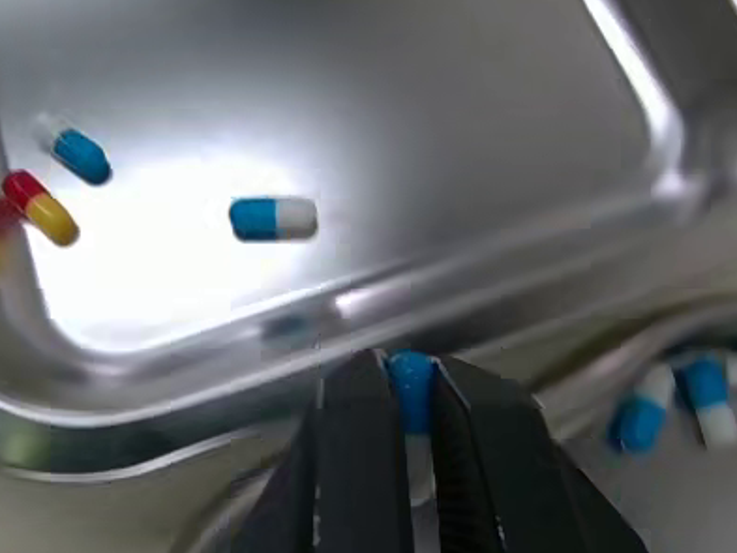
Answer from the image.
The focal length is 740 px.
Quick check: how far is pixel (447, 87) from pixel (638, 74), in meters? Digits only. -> 0.053
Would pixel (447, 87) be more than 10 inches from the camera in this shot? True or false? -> false
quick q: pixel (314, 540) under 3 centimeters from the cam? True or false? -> false
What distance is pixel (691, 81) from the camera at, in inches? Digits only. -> 7.7
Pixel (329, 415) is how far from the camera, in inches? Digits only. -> 3.0
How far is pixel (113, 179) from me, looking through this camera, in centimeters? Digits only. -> 17.7
